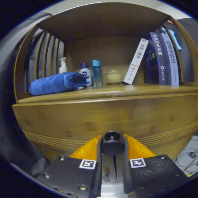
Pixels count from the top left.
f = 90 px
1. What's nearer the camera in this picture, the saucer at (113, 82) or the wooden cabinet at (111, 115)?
The wooden cabinet.
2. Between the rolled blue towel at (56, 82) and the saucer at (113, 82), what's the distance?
That's roughly 25.3 cm.
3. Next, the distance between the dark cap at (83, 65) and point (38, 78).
I get 23.3 cm.
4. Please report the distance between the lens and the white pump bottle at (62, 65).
That's 39.9 cm.
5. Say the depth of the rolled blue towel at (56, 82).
I'd say 21.9 cm.
